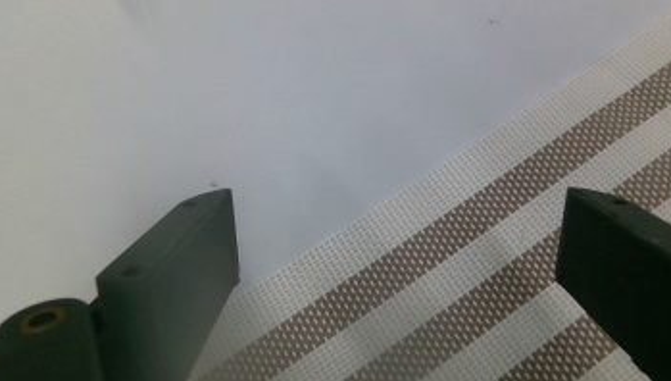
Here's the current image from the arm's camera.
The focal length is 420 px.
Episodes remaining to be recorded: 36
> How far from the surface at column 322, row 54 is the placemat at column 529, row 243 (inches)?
3.9
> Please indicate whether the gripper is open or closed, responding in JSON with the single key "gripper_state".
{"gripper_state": "open"}
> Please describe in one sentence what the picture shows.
Two dark gripper fingers are positioned above a plain white surface and a woven material with brown and white stripes.
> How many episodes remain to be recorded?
36 episodes
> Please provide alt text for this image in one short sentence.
Dark gripper fingers over a white surface and a striped woven material.
